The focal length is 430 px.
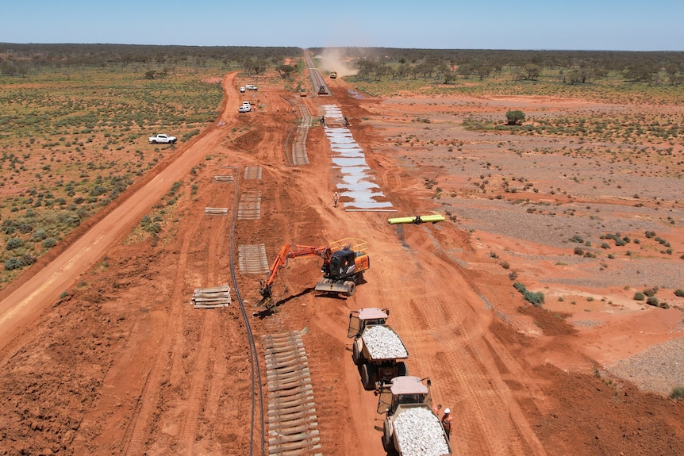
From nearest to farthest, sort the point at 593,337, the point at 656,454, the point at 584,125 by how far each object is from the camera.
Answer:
the point at 656,454 → the point at 593,337 → the point at 584,125

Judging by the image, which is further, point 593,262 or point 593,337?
point 593,262

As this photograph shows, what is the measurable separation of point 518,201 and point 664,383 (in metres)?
23.0

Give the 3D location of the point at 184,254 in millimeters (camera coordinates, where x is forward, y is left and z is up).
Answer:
(28516, 10556, -1755)

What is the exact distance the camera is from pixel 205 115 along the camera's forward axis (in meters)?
74.9

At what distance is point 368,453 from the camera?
15172 mm

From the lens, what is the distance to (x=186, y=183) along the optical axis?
1649 inches

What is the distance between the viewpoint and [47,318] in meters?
21.4

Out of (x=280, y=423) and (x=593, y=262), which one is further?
(x=593, y=262)

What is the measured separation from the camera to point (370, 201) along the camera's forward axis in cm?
3884

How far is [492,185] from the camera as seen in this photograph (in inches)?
1719

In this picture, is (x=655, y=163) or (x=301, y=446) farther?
(x=655, y=163)

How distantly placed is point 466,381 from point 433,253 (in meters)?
12.4

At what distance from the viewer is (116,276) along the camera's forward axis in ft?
83.5

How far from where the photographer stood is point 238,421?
1625 centimetres

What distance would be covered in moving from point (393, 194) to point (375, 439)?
90.4ft

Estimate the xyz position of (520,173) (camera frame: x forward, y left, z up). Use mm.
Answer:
(47438, -19948, 6104)

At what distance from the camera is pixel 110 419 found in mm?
16141

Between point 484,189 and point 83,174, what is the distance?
40338 mm

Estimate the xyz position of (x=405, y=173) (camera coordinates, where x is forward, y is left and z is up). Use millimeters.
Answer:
(47125, -6986, 6064)

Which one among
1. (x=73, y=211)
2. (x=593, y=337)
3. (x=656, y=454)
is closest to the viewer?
(x=656, y=454)

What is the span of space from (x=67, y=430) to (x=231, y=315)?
862cm

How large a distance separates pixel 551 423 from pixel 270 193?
29769 mm
